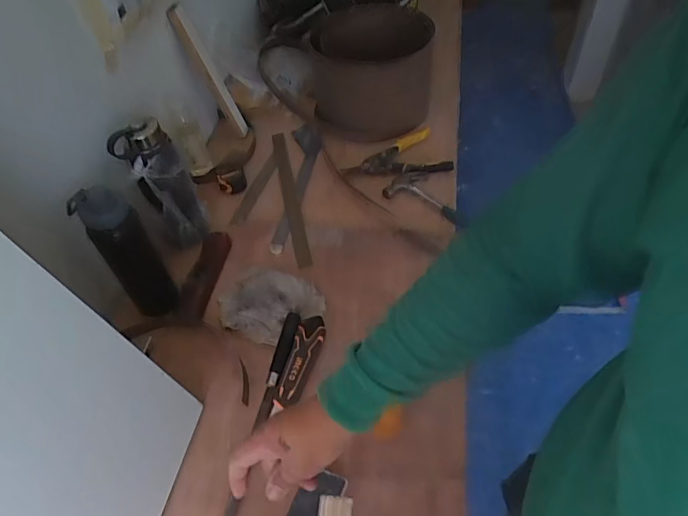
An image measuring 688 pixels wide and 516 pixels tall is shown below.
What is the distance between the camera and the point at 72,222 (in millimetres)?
757

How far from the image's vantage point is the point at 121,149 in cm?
81.3

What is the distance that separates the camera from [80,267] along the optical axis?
2.559 ft

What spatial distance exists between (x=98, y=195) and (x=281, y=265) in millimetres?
378

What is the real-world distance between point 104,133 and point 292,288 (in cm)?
39.8

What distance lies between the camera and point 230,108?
1148mm

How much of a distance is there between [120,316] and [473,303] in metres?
0.630

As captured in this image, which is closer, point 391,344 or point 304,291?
point 391,344

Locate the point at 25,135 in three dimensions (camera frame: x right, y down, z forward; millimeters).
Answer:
(-463, -179, 711)

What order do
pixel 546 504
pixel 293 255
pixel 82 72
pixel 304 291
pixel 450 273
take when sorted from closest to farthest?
1. pixel 546 504
2. pixel 450 273
3. pixel 82 72
4. pixel 304 291
5. pixel 293 255

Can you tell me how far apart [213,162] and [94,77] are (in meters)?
0.410

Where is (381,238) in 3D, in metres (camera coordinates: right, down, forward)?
(0.074, -0.037, 0.954)

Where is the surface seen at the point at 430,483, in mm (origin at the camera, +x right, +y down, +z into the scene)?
(118, 309, 670)

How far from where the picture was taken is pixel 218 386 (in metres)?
0.768

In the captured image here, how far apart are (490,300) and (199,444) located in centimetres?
53.2

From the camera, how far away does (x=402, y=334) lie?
0.437 metres

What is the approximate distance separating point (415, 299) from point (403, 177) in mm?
651

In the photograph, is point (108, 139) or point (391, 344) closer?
point (391, 344)

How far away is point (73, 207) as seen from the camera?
74.3 centimetres

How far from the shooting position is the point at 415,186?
3.394 ft

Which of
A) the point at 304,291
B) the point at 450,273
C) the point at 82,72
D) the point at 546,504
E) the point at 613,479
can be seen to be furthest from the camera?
the point at 304,291

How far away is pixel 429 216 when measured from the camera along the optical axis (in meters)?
0.993
